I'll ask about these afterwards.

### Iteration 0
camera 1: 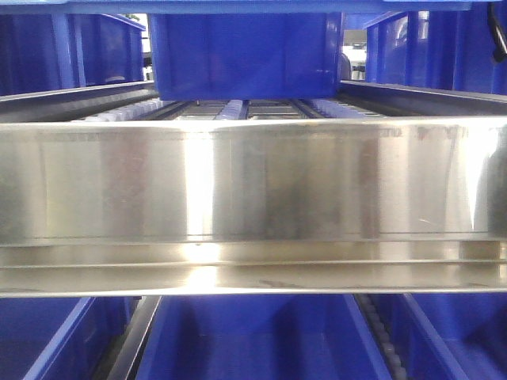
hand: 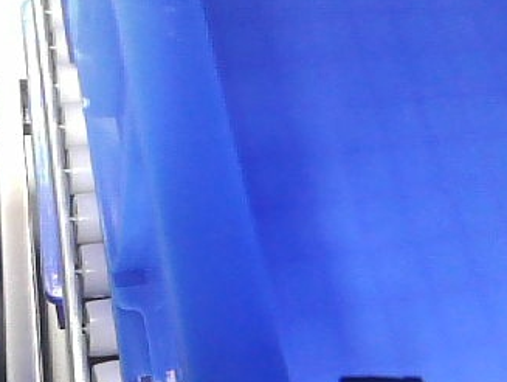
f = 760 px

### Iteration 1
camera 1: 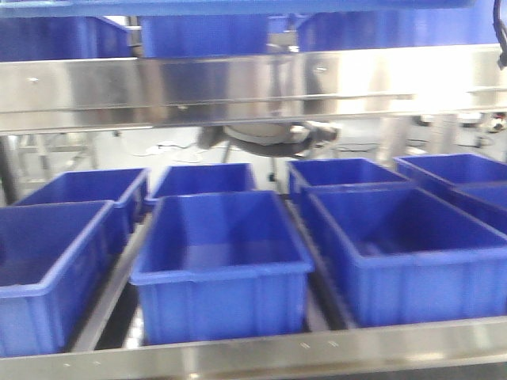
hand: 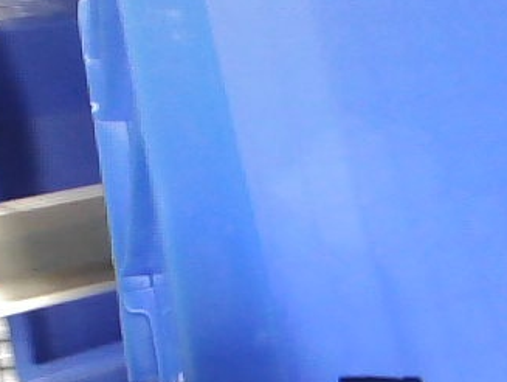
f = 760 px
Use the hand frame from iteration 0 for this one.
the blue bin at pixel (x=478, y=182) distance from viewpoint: 319 mm
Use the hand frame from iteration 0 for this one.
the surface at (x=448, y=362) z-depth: 284 mm
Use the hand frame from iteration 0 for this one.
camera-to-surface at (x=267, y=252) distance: 319 mm
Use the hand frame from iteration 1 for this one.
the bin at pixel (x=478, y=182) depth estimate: 314 mm
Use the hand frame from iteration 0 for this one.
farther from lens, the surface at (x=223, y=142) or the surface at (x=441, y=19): the surface at (x=441, y=19)
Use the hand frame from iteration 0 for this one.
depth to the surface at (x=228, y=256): 116 mm
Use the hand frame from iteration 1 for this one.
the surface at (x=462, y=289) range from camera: 300 mm
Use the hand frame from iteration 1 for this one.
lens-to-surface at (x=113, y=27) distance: 179 mm
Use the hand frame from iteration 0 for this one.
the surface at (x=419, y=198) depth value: 311 mm
